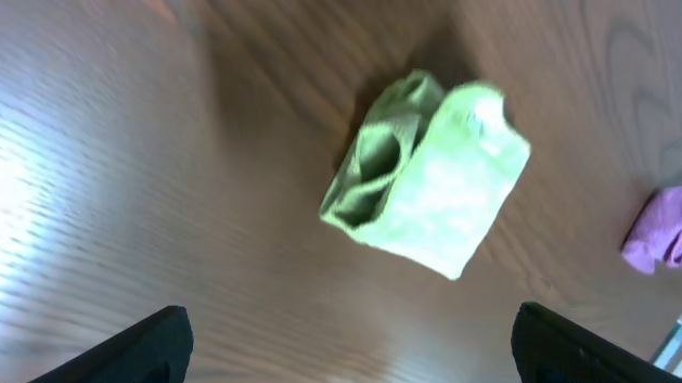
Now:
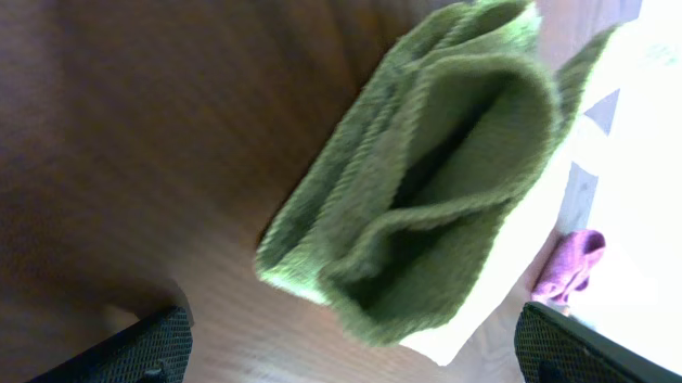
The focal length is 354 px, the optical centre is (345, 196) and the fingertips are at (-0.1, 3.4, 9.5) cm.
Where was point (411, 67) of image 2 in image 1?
[373, 117]
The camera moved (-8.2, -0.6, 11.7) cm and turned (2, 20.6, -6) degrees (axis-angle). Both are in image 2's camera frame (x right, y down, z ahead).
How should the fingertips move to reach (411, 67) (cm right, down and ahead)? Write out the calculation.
Same point in image 1: (373, 117)
Lens distortion: small
With the camera's turn undone = (373, 117) rotated by (-2, -20.6, 6) degrees = (251, 124)
Shift in x = 251 − 411 = -160 px
Pixels from centre = 251 − 345 = -94 px
Depth = (focal length × move right − pixels from centre × move ahead) / shift = (354 × (-8.2) − (-94) × 11.7) / (-160) = (-2902.8 − (-1099.8)) / (-160) = -1803 / (-160) = 11.3 cm
Right of the camera = (x − centre x) × depth / focal length = (411 − 345) × 11.3 / 354 = 2.1 cm
Down from the camera = (y − centre y) × depth / focal length = (67 − 196) × 11.3 / 354 = -4.1 cm
From the fingertips = (right, down, depth) − fingertips = (2.1, -4.1, 11.3) − (-0.1, 3.4, 9.5) = (2.2, -7.5, 1.8) cm
Between the fingers? no
